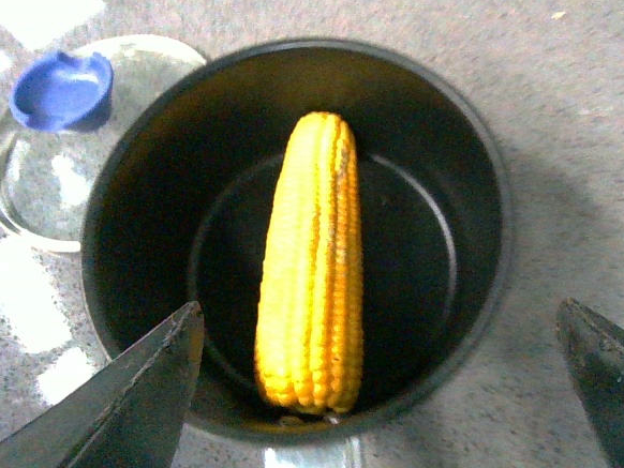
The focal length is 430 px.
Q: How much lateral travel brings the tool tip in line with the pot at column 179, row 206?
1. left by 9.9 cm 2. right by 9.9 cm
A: 1
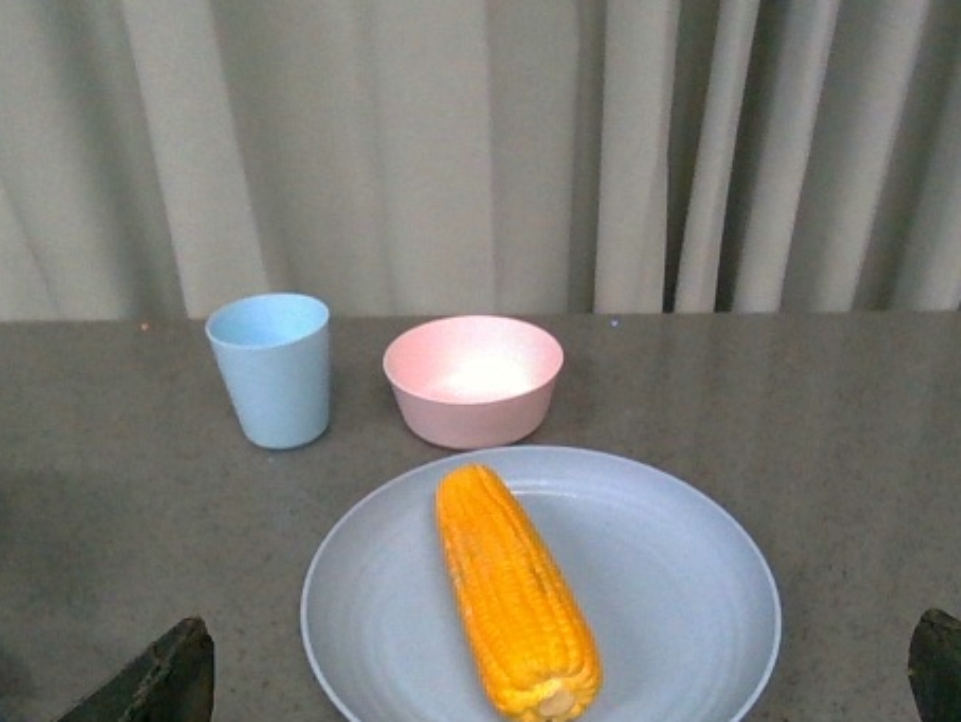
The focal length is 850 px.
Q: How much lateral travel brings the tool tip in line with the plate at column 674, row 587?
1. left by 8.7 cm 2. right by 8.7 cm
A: 2
